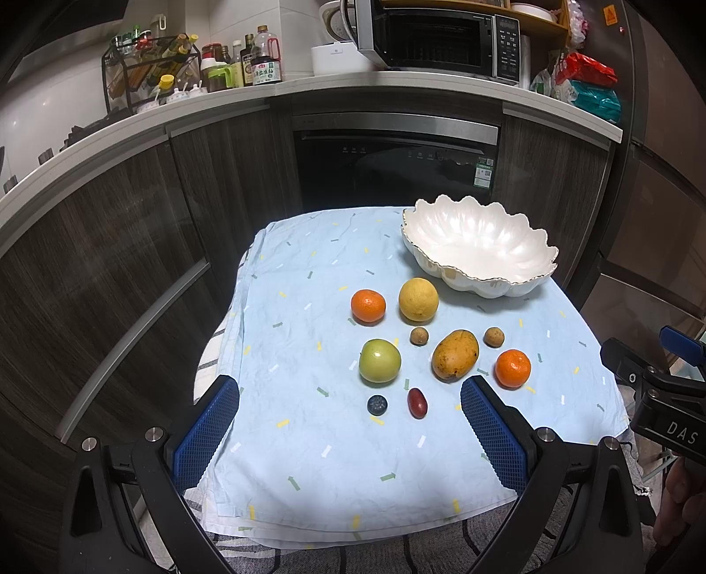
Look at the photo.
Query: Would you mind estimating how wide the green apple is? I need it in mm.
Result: 44 mm
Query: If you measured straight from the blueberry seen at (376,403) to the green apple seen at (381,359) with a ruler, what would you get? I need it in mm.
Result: 47 mm
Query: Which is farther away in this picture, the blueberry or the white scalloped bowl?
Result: the white scalloped bowl
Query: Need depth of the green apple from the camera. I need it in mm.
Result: 273 mm
